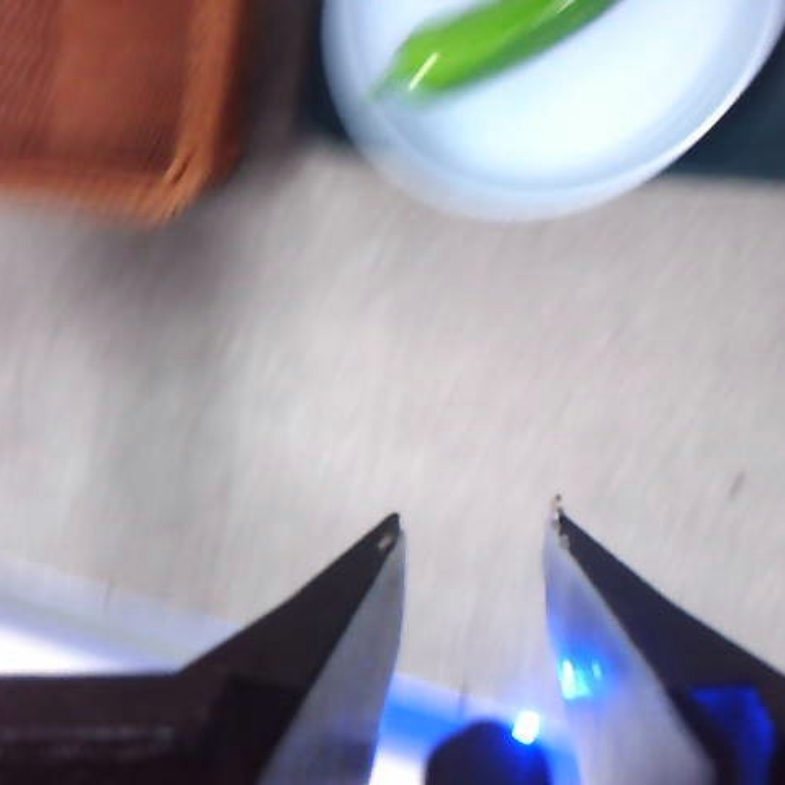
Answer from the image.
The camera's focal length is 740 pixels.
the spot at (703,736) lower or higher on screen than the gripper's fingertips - lower
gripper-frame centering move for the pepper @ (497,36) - 0.9 centimetres right, 9.8 centimetres up
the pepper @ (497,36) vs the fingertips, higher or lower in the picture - higher
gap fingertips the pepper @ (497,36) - 26.2 centimetres
